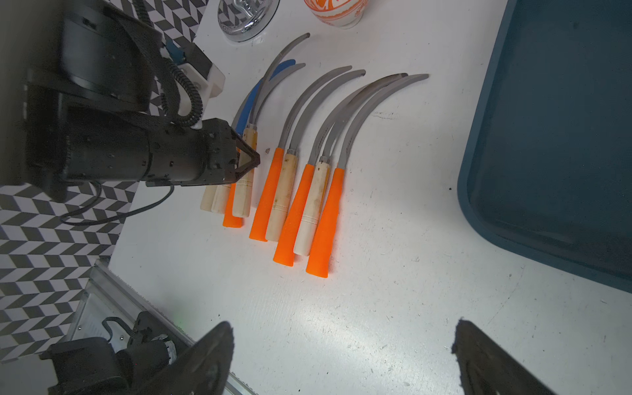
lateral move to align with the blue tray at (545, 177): Right 22.7 cm.
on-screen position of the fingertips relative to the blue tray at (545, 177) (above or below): Below.
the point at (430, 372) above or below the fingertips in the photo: Below.
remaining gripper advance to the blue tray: 15.9 cm.
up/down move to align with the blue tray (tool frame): Up 0.6 cm.
